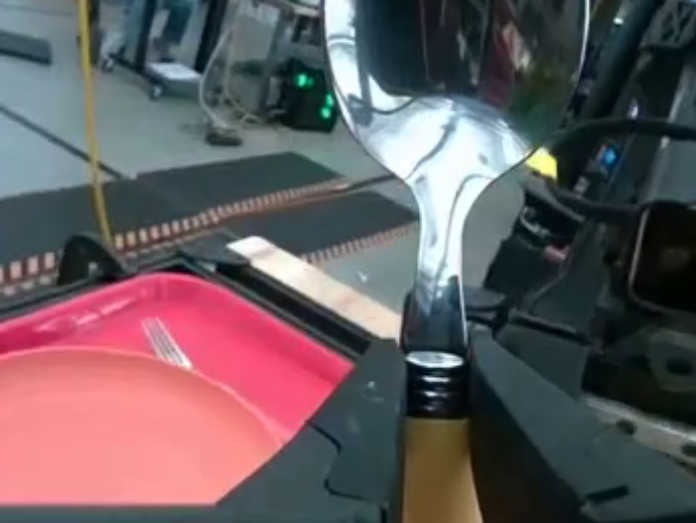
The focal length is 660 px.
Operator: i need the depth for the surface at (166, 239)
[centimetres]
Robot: About 254.4 cm
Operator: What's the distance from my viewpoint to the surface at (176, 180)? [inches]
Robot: About 122.5 in
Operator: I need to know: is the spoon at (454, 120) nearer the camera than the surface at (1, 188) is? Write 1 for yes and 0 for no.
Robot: 1
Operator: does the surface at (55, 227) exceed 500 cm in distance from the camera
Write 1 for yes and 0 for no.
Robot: 0
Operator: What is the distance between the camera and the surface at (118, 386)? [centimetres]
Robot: About 47.4 cm
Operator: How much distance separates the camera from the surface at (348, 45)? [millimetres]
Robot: About 120 mm
